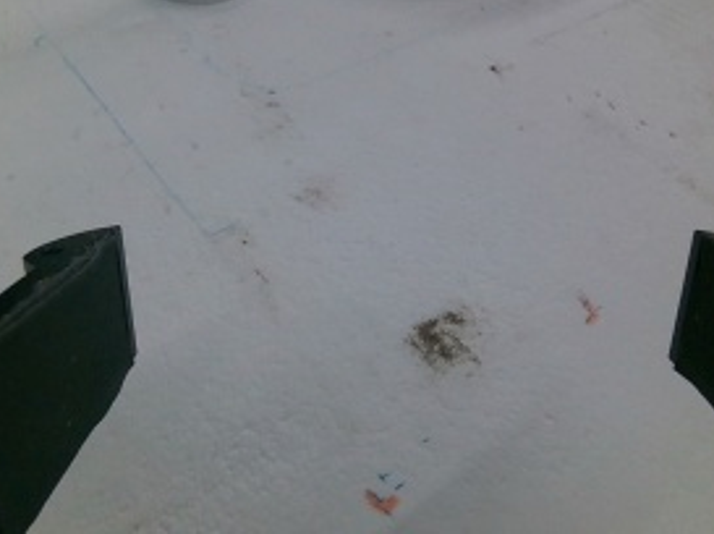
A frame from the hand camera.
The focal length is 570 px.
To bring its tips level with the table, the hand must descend 74 mm.
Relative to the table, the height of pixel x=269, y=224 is 0 mm.
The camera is 165 mm above the table.
